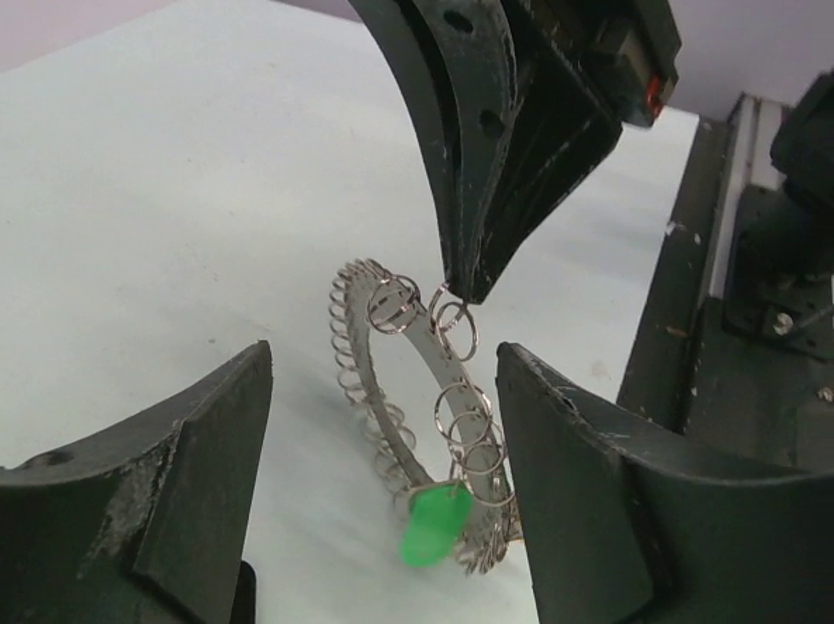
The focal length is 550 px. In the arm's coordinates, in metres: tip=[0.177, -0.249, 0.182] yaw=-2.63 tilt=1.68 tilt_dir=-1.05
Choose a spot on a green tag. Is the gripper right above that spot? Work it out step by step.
Green tag: at (433, 529)
Spot straight below the gripper: (369, 578)
Offset right in the image ≈ 0.025 m
Offset up in the image ≈ -0.001 m
Image right, in the arm's axes = (cos(yaw), sin(yaw)) = (cos(-2.63), sin(-2.63)) = (-0.872, -0.490)
Image up, in the arm's axes = (-sin(yaw), cos(yaw)) = (0.490, -0.872)
Move = offset right * image right + offset up * image up = 0.025 * (-0.872, -0.490) + (-0.001) * (0.490, -0.872) = (-0.022, -0.011) m
Goal = tip + move = (0.177, -0.249) + (-0.022, -0.011) = (0.155, -0.260) m
Distance to move = sqrt((-0.022)^2 + (-0.011)^2) = 0.025 m
Lined up (within 0.02 m)? 0.025 >= 0.02, so no
